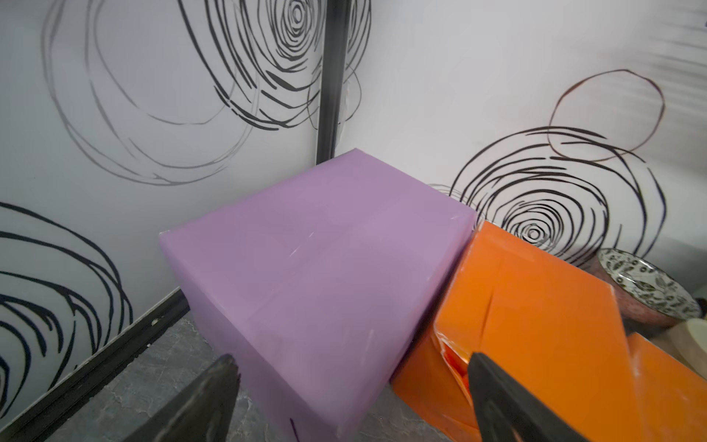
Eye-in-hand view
[request] Is the spot at pixel [277, 349] nearer than 20 cm to the camera or not? Return a boolean.
[reply] true
[request] Find the distance between the spot at pixel [174, 325] and the camera.
[reply] 25.5 cm, roughly.
[request] Order the spot at pixel [371, 125] and the spot at pixel [485, 78] by distance to the camera: which is closest?
[reply] The spot at pixel [485, 78] is in front.
[request] Is the spot at pixel [131, 272] or is the spot at pixel [240, 374] the farther one from the camera?
[reply] Farther: the spot at pixel [131, 272]
[request] Depth to the spot at pixel [287, 234], please.
[reply] Roughly 19.0 cm from the viewpoint.
